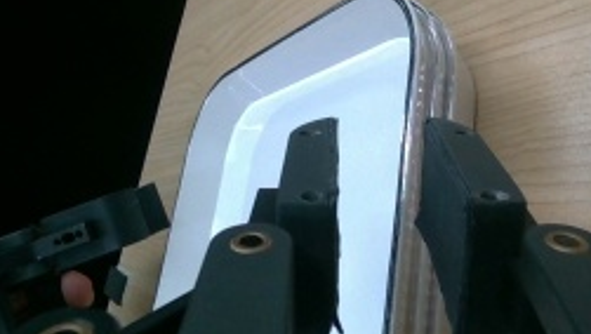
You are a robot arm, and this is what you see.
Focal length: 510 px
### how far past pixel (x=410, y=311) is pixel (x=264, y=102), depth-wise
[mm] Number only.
130

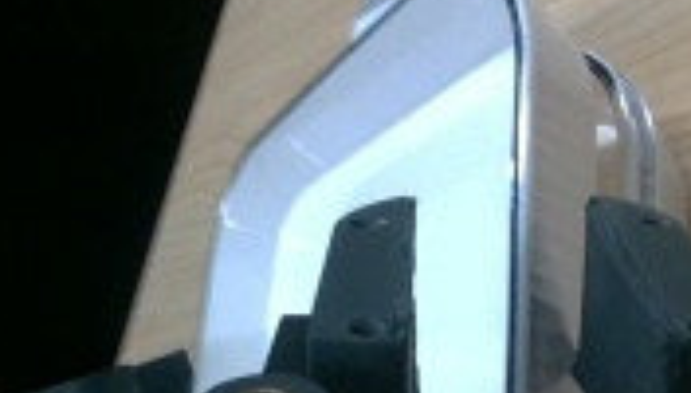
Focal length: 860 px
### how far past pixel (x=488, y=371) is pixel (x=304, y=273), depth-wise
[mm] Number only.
68

